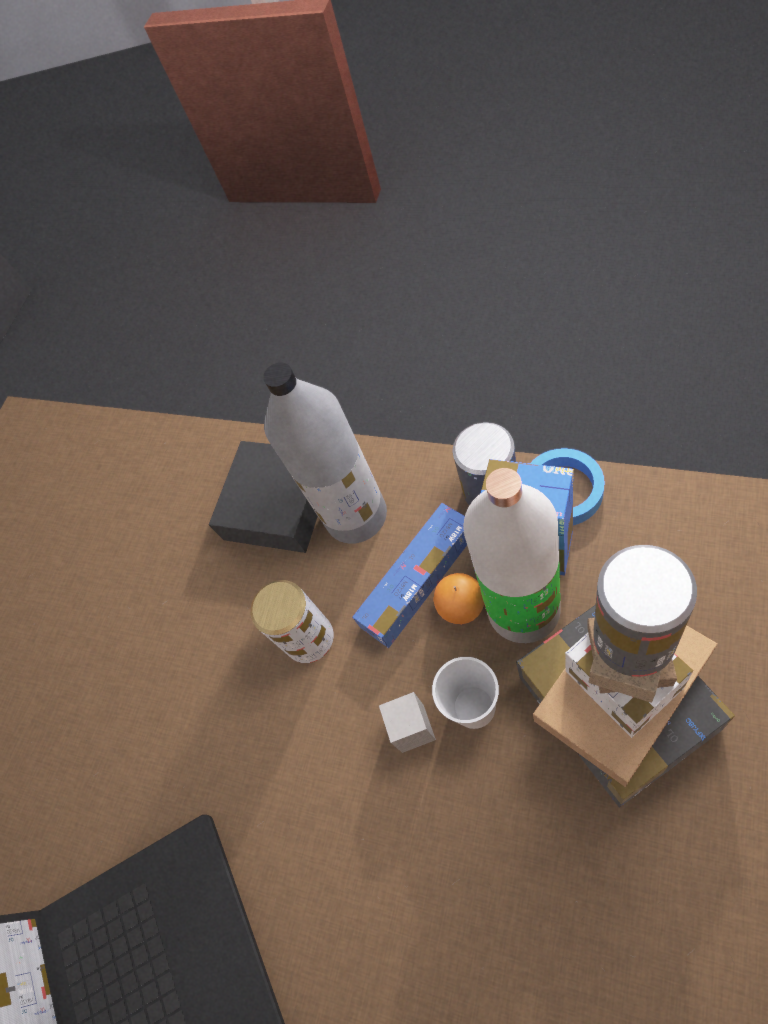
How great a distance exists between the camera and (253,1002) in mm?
754

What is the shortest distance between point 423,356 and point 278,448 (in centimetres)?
153.0

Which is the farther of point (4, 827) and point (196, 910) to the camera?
point (4, 827)

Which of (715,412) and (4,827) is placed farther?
(715,412)

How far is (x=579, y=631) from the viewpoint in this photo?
2.606 feet

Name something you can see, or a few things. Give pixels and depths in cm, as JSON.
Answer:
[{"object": "can", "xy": [642, 609], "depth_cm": 50.5}]

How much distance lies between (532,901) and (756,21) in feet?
10.069

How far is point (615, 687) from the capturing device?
62.4 centimetres

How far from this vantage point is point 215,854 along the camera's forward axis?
32.67 inches

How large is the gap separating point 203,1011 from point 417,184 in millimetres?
2519

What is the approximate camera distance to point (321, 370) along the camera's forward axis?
2.314 metres

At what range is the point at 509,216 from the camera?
8.009 feet

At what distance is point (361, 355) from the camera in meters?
2.306

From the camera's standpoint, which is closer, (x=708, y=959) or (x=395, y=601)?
(x=708, y=959)

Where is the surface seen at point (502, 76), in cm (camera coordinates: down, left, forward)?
(-164.9, -44.9, 278.5)

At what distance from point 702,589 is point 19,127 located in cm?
375.4

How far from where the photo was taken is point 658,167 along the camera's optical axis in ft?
7.855

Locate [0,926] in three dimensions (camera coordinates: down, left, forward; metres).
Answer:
(0.445, 0.412, 0.789)
